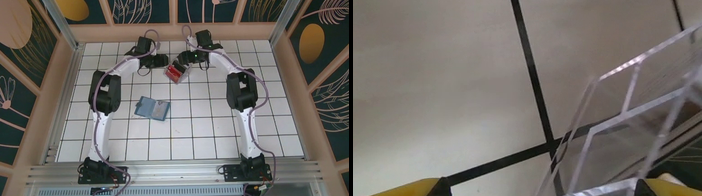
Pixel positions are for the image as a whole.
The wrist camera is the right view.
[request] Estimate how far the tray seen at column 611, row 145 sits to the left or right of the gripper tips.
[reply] right 3 cm
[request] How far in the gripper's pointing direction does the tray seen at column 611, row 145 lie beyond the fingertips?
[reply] approximately 7 cm
